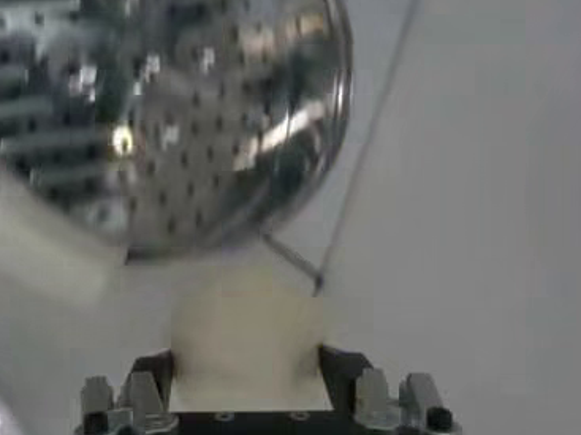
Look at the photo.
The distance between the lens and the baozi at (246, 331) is twenty-two centimetres.
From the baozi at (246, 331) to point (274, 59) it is twenty-nine centimetres.
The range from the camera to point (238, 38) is forty-three centimetres.
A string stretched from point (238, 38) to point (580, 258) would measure thirty-three centimetres.
